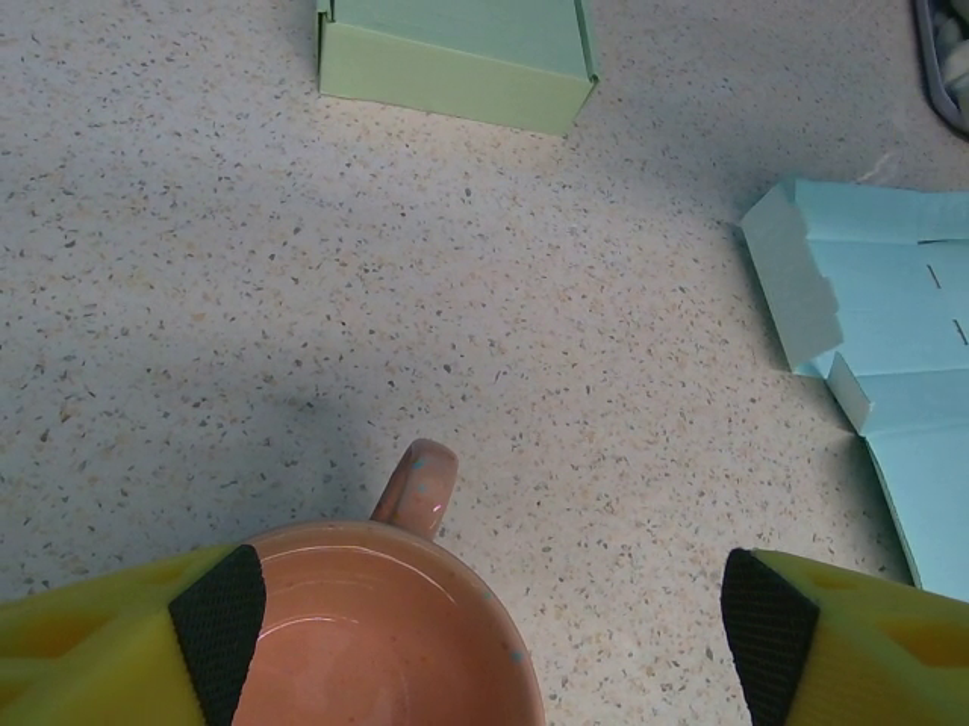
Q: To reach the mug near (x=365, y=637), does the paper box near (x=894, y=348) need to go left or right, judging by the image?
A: Left.
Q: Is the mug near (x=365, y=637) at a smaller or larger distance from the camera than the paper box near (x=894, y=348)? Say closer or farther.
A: Closer.
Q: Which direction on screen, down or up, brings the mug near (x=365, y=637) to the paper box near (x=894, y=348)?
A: Up.
